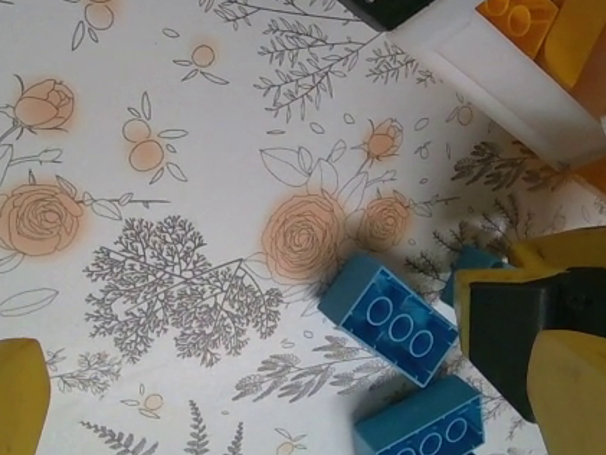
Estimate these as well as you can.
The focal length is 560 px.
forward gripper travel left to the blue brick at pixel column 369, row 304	0.116 m
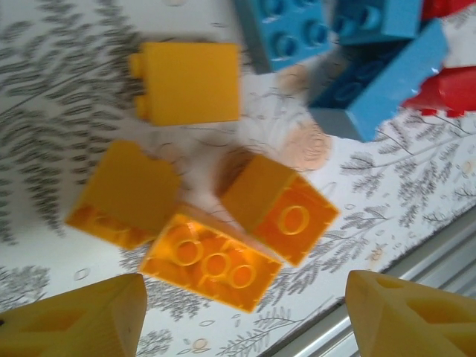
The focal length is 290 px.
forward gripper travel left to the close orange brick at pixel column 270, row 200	0.030 m
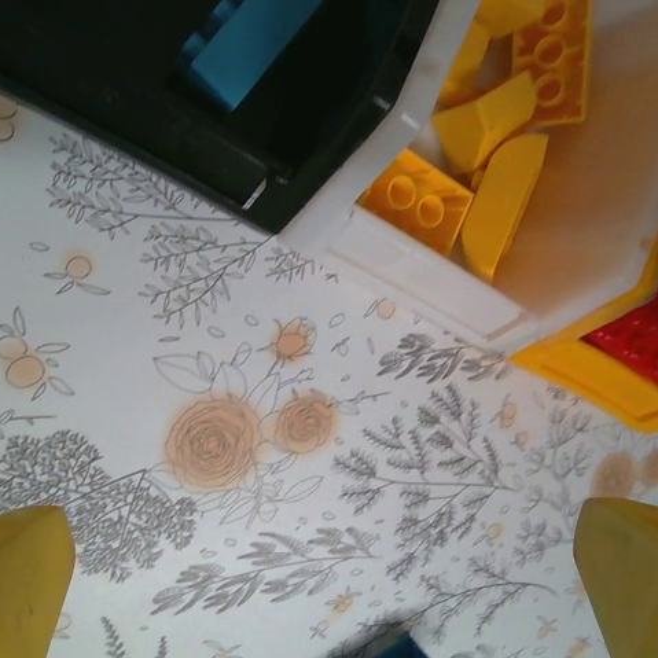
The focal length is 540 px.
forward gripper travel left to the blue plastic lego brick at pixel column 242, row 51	0.127 m
